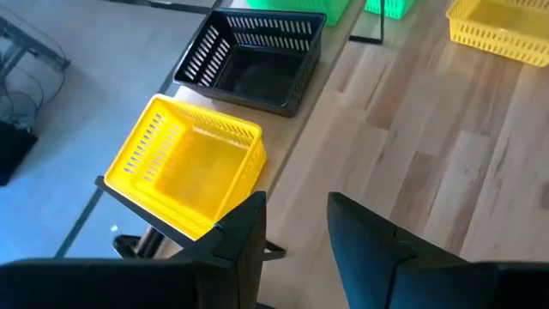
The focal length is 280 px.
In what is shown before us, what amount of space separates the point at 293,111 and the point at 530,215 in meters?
0.310

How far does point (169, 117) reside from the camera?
1.163ft

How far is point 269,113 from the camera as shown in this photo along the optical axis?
32.4 centimetres

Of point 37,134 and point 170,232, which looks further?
point 37,134

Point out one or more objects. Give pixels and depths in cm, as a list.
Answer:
- yellow basket [193,167]: 34.4 cm

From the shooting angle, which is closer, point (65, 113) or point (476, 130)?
point (476, 130)

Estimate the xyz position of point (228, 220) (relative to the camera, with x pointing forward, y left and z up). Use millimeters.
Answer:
(78, 13, -18)

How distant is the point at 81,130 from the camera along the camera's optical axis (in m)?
2.071

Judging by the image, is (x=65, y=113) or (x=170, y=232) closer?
(x=170, y=232)

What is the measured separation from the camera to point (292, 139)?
30.3 cm

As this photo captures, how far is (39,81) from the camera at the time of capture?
2.453 meters

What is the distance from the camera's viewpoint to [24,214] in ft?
6.363

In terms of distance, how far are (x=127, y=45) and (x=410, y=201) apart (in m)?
2.588

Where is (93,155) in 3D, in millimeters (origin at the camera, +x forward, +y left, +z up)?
(1922, 1281, 8)

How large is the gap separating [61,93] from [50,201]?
988mm

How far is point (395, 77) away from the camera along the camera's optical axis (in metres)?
0.451

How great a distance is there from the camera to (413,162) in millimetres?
395

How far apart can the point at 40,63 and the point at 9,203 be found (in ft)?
4.420
